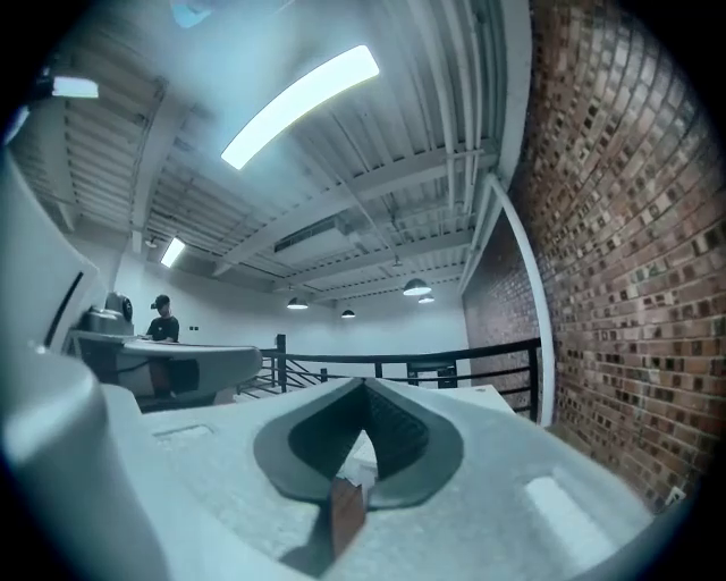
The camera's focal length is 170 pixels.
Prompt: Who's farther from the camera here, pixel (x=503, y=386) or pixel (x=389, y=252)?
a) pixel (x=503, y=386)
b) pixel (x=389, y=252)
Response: b

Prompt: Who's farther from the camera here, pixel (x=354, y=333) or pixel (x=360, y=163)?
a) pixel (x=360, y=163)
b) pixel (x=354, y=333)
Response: b

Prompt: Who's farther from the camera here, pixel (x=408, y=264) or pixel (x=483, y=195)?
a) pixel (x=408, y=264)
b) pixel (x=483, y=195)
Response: a

